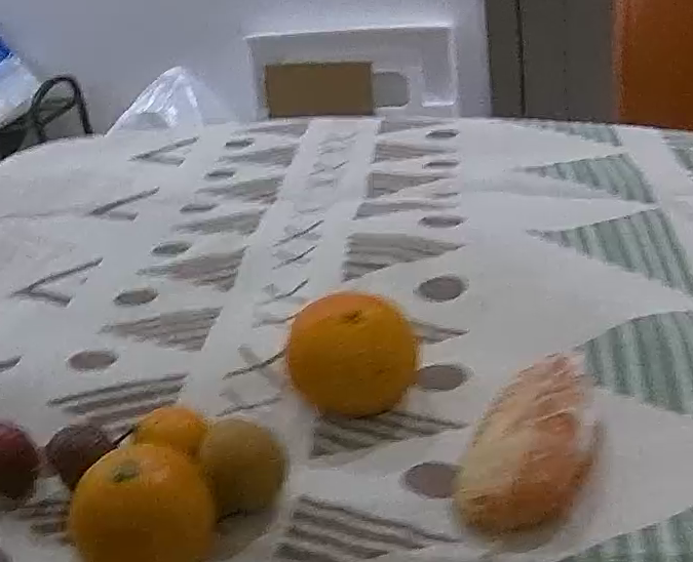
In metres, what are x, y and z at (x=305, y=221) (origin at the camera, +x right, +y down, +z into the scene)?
(-0.018, -0.027, 0.351)

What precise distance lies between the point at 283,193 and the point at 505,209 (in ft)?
0.384

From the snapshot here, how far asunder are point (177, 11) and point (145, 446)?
165.9 cm

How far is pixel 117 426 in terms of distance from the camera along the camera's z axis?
239 mm

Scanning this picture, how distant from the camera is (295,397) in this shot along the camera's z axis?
24.9cm

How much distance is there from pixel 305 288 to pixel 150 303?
63 mm

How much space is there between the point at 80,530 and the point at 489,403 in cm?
13.2

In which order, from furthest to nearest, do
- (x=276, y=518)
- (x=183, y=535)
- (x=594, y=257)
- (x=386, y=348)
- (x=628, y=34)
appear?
(x=628, y=34) → (x=594, y=257) → (x=386, y=348) → (x=276, y=518) → (x=183, y=535)

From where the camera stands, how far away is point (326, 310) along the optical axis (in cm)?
23.7

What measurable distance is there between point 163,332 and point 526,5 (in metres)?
1.448

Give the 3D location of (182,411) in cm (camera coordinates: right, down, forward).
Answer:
(-4.8, 3.8, 22.1)

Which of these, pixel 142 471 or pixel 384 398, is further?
pixel 384 398

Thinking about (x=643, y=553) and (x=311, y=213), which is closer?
(x=643, y=553)

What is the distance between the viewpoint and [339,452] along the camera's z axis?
0.749 feet

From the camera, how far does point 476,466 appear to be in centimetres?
20.9

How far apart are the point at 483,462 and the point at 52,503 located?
13.0cm

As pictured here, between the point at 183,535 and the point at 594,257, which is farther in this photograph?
the point at 594,257

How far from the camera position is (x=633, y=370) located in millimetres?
246

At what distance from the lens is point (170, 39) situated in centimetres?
171.2

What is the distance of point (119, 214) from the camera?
394 millimetres

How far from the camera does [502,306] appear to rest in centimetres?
28.0

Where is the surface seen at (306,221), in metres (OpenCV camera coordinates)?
(-0.018, -0.027, 0.351)

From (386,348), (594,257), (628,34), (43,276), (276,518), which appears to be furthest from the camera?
(628,34)
